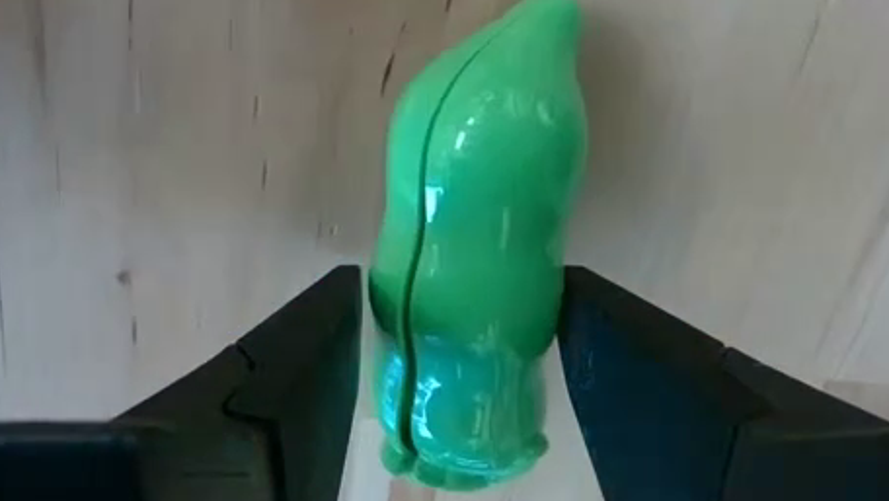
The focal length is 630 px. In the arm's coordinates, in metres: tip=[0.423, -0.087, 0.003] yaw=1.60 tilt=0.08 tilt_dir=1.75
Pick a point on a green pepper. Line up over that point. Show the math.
Green pepper: pixel (472, 231)
Going straight down, the gripper lands at: (472, 300)
Gap right in the image ≈ -0.004 m
Gap up in the image ≈ 0.021 m
Image right, in the arm's axes = (cos(yaw), sin(yaw)) = (cos(1.60), sin(1.60)) = (-0.029, 1.000)
Image up, in the arm's axes = (-sin(yaw), cos(yaw)) = (-1.000, -0.029)
Move = gap right × image right + gap up × image up = -0.004 × (-0.029, 1.000) + 0.021 × (-1.000, -0.029) = (-0.021, -0.005) m
Goal = tip + move = (0.423, -0.087) + (-0.021, -0.005) = (0.402, -0.092) m
Distance to move = √((-0.021)² + (-0.005)²) = 0.022 m
Lined up before moving (within 0.02 m)? 0.022 ≥ 0.02, so no
